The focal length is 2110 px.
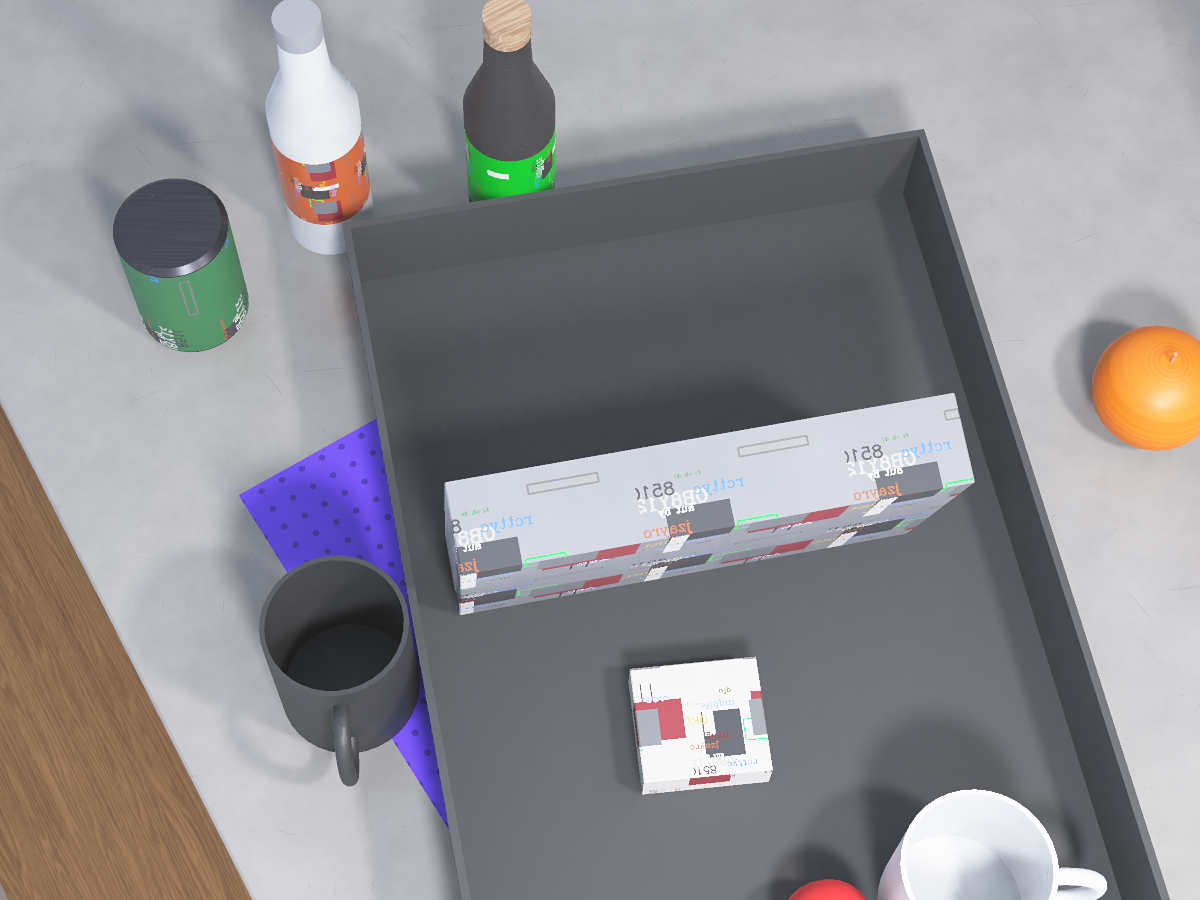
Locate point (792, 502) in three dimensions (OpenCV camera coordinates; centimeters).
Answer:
(11.0, 3.0, 120.2)

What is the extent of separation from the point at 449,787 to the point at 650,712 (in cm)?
14.2

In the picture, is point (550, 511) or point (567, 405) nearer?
point (550, 511)

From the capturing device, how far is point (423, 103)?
1529 millimetres

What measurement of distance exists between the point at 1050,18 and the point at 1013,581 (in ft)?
1.50

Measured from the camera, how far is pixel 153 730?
6.931 ft

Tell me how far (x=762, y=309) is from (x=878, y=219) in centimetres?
11.2

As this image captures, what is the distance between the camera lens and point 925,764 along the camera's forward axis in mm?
1323

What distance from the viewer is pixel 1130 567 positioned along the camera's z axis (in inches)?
54.57

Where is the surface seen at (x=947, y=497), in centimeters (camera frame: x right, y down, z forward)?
(20.6, 2.8, 125.3)

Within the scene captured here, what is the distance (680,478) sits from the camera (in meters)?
1.20

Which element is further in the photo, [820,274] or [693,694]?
[820,274]

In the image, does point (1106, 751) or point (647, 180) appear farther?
point (647, 180)

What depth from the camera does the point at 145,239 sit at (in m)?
1.35

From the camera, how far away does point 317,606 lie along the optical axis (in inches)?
51.63

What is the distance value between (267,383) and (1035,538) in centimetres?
51.9

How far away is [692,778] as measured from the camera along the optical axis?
4.231 feet
